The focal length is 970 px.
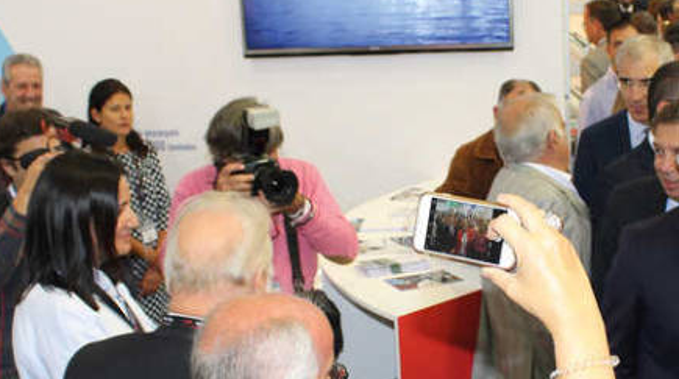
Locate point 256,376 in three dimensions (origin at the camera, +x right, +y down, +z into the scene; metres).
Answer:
(-0.13, 0.30, 1.59)

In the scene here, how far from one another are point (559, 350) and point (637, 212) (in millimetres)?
2071

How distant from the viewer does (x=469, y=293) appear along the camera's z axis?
3440 millimetres

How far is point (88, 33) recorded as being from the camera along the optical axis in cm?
622

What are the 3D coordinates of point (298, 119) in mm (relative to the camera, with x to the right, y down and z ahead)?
(-234, -418, 5934)

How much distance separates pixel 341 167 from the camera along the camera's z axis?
594cm

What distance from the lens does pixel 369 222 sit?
5.05 m

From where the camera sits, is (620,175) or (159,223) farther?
(159,223)

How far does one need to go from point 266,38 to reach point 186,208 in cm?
367

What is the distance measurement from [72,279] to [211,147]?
1149 millimetres

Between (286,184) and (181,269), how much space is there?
3.23ft

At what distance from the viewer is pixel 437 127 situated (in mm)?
5696

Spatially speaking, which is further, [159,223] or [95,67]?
[95,67]

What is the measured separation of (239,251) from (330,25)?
3.73 meters

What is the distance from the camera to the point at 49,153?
315 cm

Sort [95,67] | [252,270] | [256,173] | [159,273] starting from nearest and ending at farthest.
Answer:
[252,270] < [256,173] < [159,273] < [95,67]

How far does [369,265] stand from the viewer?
413 cm

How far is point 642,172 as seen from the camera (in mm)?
3371

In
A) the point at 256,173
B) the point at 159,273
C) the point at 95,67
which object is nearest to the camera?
the point at 256,173

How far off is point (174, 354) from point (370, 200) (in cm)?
384

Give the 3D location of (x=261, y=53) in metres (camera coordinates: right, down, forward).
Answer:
(-0.45, -0.80, 5.89)

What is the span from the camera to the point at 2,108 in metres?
5.16
